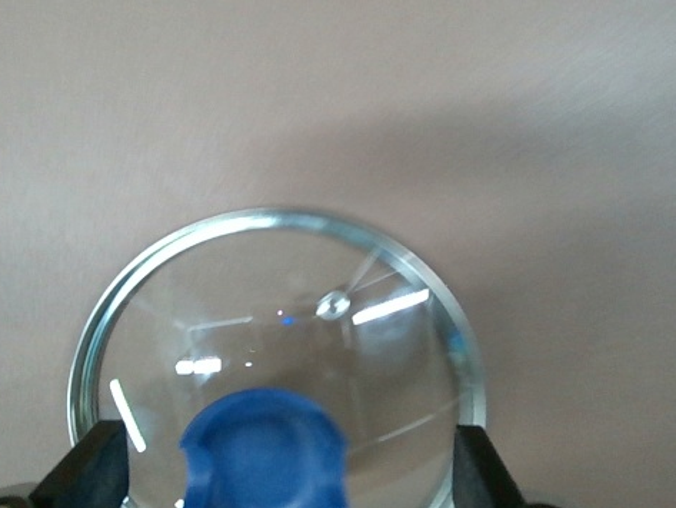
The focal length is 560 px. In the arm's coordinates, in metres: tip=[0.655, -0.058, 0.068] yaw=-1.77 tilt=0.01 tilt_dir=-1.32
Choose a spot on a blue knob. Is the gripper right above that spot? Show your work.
Blue knob: at (266, 471)
Spot straight below the gripper: (293, 435)
Error right in the picture ≈ -0.009 m
Error up in the picture ≈ -0.013 m
Picture right, in the arm's axes = (cos(yaw), sin(yaw)) = (cos(-1.77), sin(-1.77)) = (-0.198, -0.980)
Picture up, in the arm's axes = (-sin(yaw), cos(yaw)) = (0.980, -0.198)
Move = error right × picture right + error up × picture up = -0.009 × (-0.198, -0.980) + (-0.013) × (0.980, -0.198) = (-0.011, 0.011) m
Goal = tip + move = (0.655, -0.058) + (-0.011, 0.011) = (0.644, -0.047) m
Distance to move = √((-0.011)² + 0.011²) = 0.016 m
Lined up (within 0.02 m)? 0.016 < 0.02, so yes
